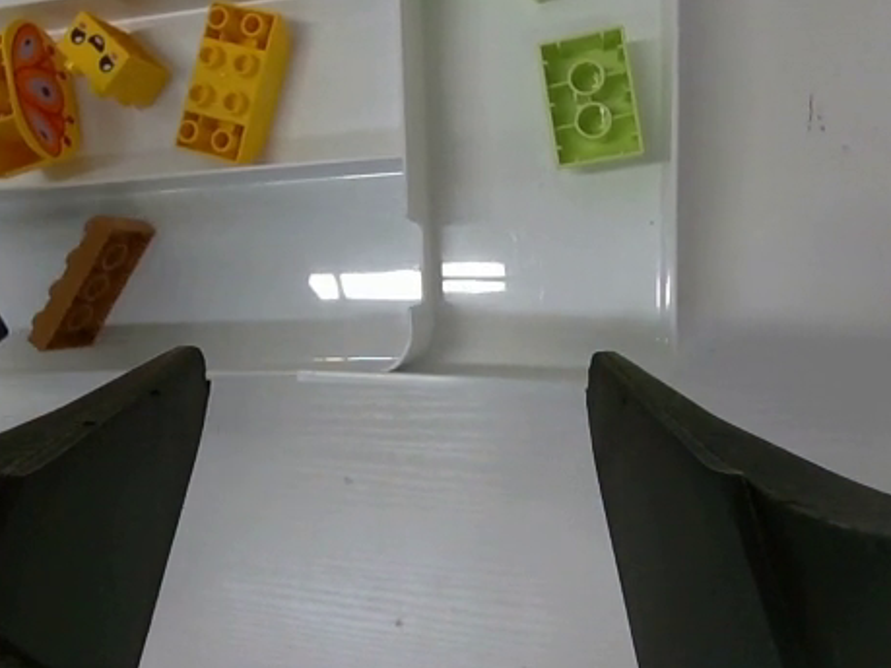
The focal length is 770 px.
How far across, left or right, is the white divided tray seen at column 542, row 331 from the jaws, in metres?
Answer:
Probably 0.052 m right.
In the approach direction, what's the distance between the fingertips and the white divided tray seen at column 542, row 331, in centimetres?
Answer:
9.4 cm more.
